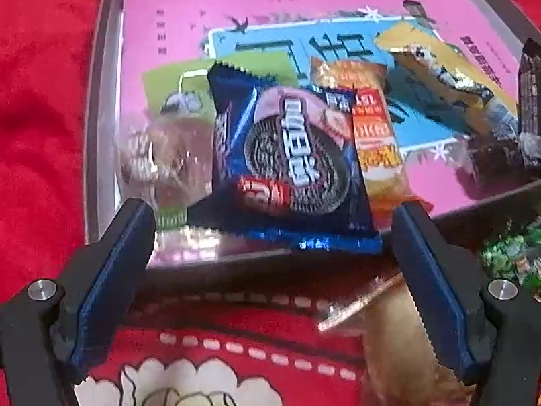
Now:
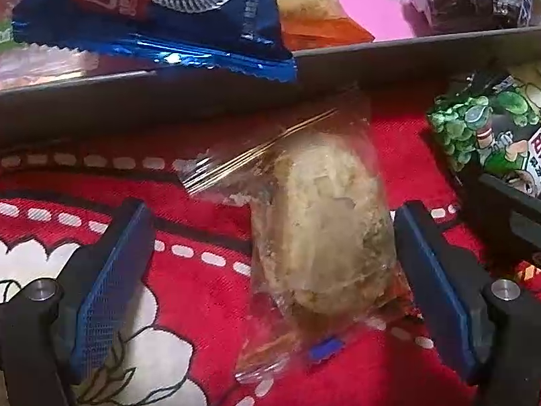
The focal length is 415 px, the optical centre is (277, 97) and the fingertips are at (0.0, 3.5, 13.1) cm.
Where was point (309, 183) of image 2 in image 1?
[397, 319]
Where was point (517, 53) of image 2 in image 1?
out of view
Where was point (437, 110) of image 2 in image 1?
[486, 249]
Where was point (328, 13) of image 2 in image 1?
[401, 196]
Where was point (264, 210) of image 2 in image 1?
[370, 339]
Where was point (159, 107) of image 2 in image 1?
[288, 267]
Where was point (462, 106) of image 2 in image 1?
[504, 244]
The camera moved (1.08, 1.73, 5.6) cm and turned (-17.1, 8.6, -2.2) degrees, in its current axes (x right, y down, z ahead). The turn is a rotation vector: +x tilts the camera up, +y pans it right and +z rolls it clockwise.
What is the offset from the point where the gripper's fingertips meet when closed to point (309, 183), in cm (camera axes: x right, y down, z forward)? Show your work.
Same point in image 1: (397, 319)
Lens distortion: too large to triangulate
Depth by eye ≈ 10.8 cm
Right of the camera = (x − centre x) × depth / focal length = (309 − 277) × 10.8 / 415 = 0.8 cm
Down from the camera = (y − centre y) × depth / focal length = (183 − 97) × 10.8 / 415 = 2.2 cm
From the fingertips = (right, down, depth) − fingertips = (0.8, 2.2, 10.8) − (0.0, 3.5, 13.1) = (0.8, -1.3, -2.3) cm
Would closing now pinch that exact spot? maybe
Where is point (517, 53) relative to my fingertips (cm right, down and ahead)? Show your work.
Same point in image 1: out of view, so can't triangulate
Depth by eye ≈ 16.6 cm
Right of the camera ≈ 11.0 cm
Down from the camera ≈ -2.0 cm
From the fingertips = (right, down, depth) − fingertips = (11.0, -2.0, 16.6) − (0.0, 3.5, 13.1) = (11.0, -5.5, 3.5) cm
Would closing now pinch that exact spot? no
